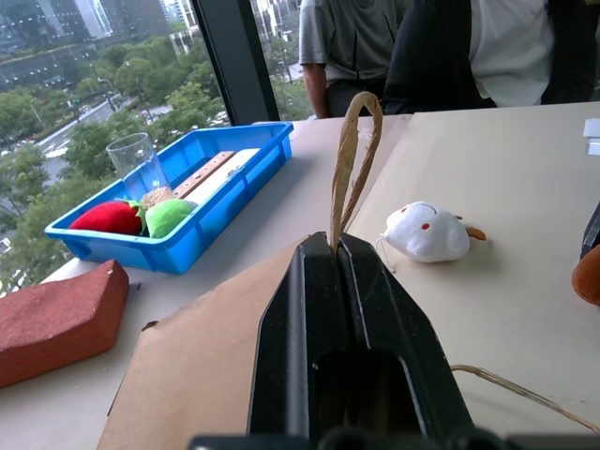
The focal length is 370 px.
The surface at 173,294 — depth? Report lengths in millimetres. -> 417
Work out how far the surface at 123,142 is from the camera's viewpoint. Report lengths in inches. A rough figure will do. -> 22
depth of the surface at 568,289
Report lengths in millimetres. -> 301
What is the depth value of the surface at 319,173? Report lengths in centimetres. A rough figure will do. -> 58
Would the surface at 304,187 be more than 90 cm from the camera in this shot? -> No
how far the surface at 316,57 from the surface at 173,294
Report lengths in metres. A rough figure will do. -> 0.98
